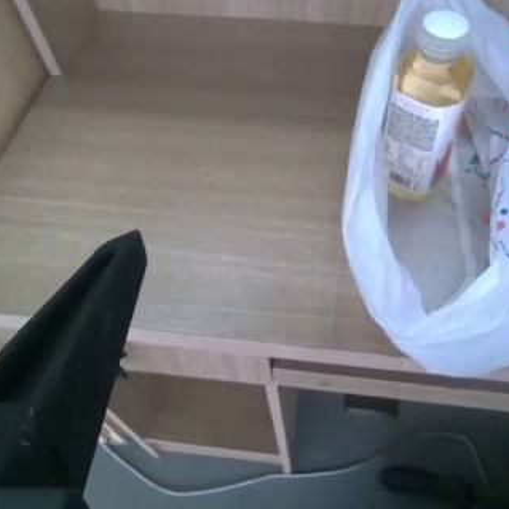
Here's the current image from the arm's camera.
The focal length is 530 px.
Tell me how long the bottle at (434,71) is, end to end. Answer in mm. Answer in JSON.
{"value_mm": 171}
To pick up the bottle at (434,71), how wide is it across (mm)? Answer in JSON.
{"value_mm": 58}
